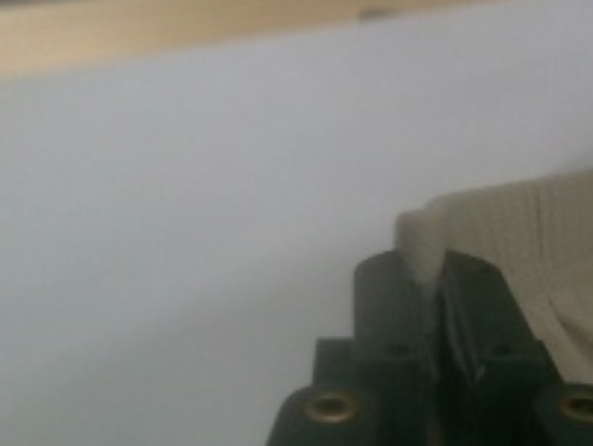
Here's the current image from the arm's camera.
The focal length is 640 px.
How far off is the point at (550, 28) from the point at (157, 63)? I need it in m.
0.287 m
what depth is the point at (25, 350) at
I need it in m.
0.202 m
What's the distance to the point at (550, 28) from the camera position? I need it in m.
0.455 m
The point at (181, 225) farther than the point at (193, 355) by? I need it in m.
0.041 m
